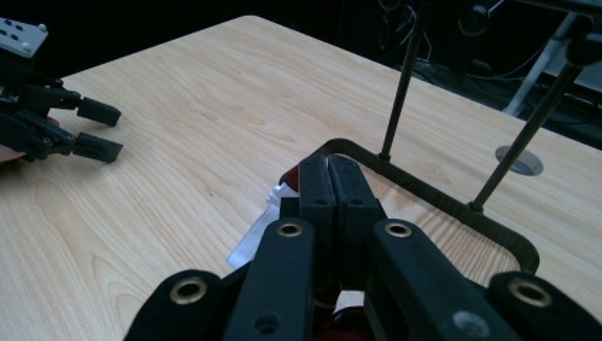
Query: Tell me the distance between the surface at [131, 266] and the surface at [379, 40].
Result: 1620 millimeters
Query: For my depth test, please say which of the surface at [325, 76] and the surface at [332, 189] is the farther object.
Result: the surface at [325, 76]
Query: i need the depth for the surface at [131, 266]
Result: 249 millimeters
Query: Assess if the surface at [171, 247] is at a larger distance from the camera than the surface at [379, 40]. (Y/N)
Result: N
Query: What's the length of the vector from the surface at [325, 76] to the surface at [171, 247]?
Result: 328 millimeters
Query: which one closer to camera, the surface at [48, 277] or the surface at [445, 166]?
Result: the surface at [48, 277]
